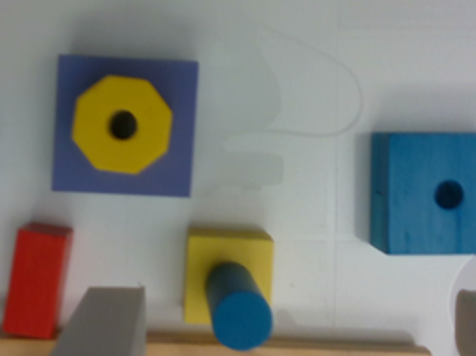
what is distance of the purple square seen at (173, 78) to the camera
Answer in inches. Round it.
Around 13 inches
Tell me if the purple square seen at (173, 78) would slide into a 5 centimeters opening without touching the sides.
No
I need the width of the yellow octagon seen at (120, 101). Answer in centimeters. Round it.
Around 5 centimeters
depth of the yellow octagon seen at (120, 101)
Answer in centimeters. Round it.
Around 30 centimeters
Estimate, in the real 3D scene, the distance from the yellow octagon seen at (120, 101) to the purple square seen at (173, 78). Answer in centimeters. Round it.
Around 4 centimeters
